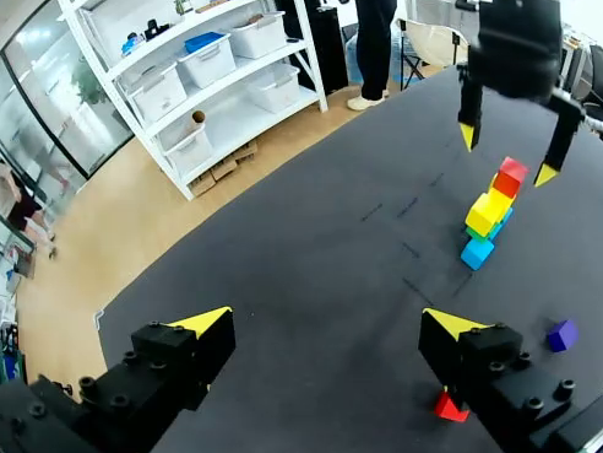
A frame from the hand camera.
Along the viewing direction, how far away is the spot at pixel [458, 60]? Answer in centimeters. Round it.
Depth: 105 centimeters.

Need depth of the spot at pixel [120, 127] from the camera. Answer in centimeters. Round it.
Roughly 233 centimeters from the viewpoint.

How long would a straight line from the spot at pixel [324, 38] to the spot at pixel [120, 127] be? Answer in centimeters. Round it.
246 centimeters

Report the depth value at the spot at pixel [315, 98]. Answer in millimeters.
Looks like 1594 millimeters.

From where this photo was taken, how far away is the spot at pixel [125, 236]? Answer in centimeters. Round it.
It's about 155 centimeters away.

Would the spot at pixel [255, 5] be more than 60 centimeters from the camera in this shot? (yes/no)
yes

